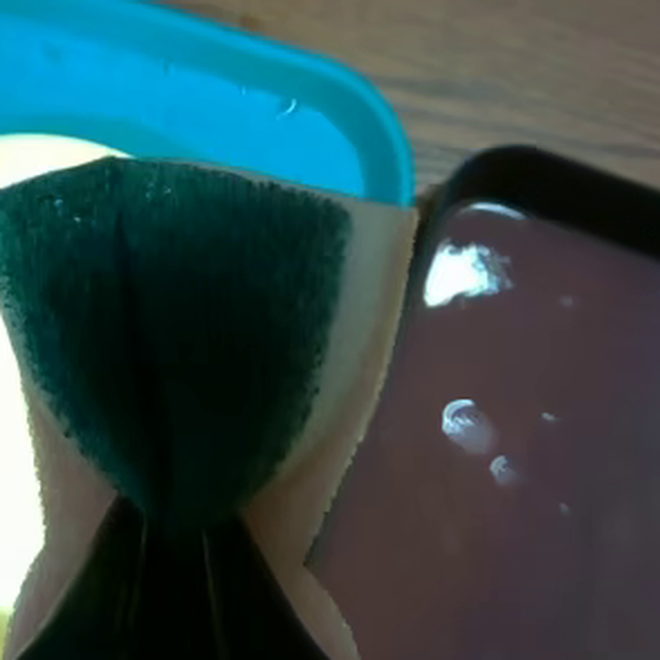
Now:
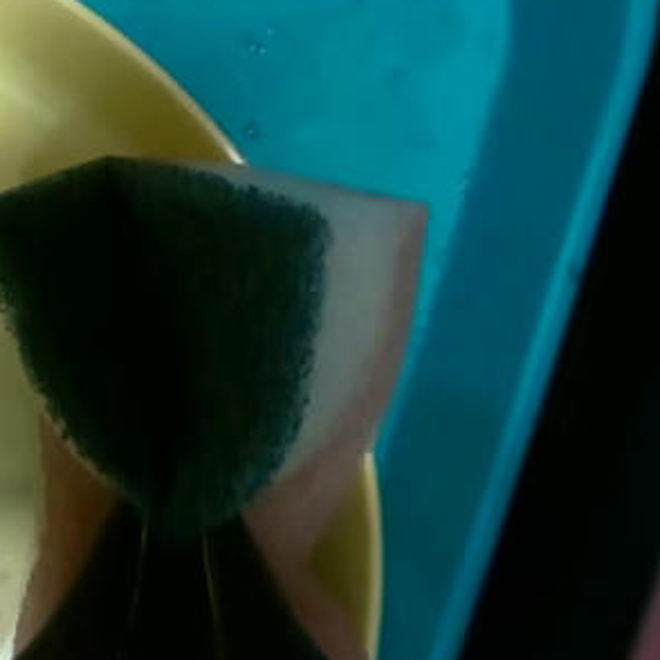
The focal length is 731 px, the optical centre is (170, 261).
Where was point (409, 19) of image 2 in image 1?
[321, 191]
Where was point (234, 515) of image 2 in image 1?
on the gripper
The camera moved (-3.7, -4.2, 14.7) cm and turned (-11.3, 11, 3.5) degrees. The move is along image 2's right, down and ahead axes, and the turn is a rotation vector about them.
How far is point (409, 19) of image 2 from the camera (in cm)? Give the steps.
In image 1: (321, 191)
Lens distortion: small
With the camera's turn undone = (321, 191) rotated by (11.3, -11, -3.5) degrees = (172, 38)
Disparity in x = 172 - 409 = -237 px
Pixels from centre = 172 - 170 = 2 px
Depth = (focal length × move right - pixels from centre × move ahead) / disparity = (731 × (-3.7) - 2 × 14.7) / (-237) = (-2704.7 - 29.4) / (-237) = -2734.1 / (-237) = 11.5 cm
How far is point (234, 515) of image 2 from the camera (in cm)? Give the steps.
In image 1: it moves with the camera, so can't triangulate
Depth ≈ 7.8 cm
